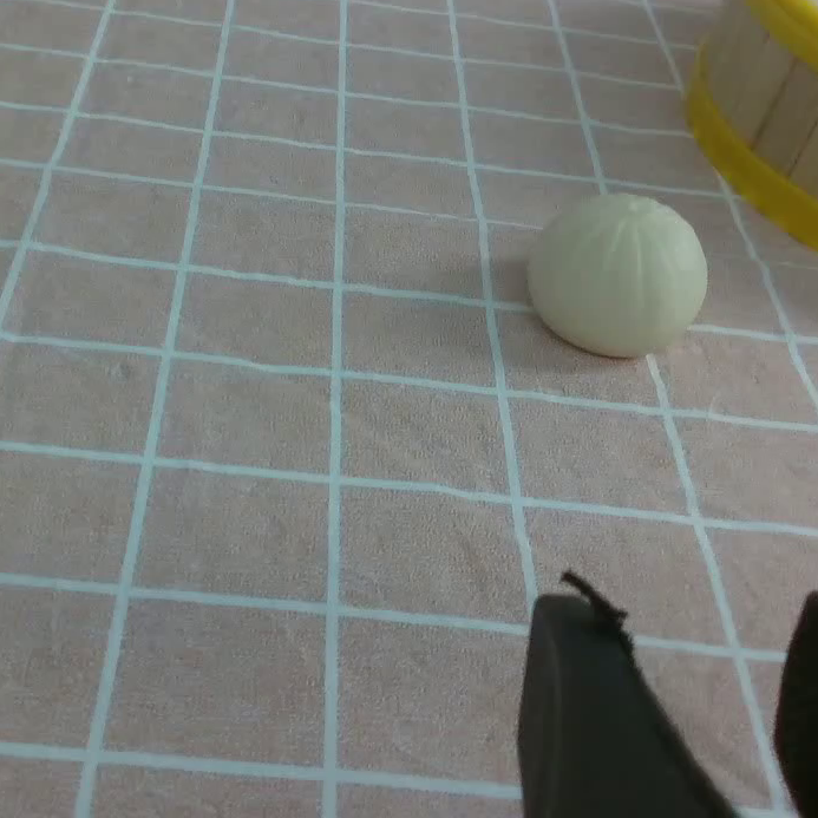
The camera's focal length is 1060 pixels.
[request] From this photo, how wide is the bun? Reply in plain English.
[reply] Probably around 5.1 centimetres.
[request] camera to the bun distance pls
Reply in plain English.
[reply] 30.4 centimetres, roughly.
